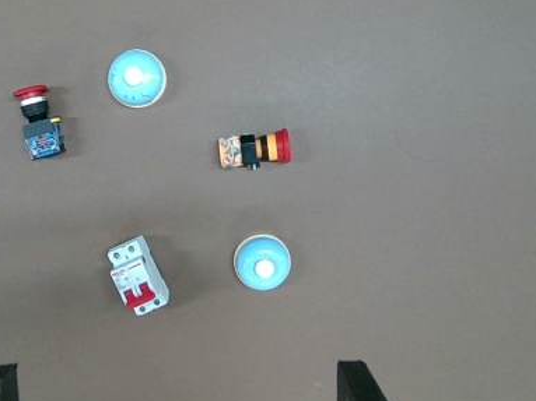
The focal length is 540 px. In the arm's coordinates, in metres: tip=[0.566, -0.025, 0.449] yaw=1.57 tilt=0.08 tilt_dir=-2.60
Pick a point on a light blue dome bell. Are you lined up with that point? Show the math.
Light blue dome bell: pixel (136, 76)
Where the gripper would land: (216, 207)
Offset right in the image ≈ -0.081 m
Offset up in the image ≈ 0.146 m
Image right, in the arm's axes = (cos(yaw), sin(yaw)) = (cos(1.57), sin(1.57)) = (0.001, 1.000)
Image up, in the arm's axes = (-sin(yaw), cos(yaw)) = (-1.000, 0.001)
Move = offset right · image right + offset up · image up = -0.081 · (0.001, 1.000) + 0.146 · (-1.000, 0.001) = (-0.146, -0.081) m
Goal = tip + move = (0.566, -0.025) + (-0.146, -0.081) = (0.420, -0.106) m
Length of the move = √((-0.146)² + (-0.081)²) = 0.167 m
Lined up (within 0.02 m)? 0.167 ≥ 0.02, so no
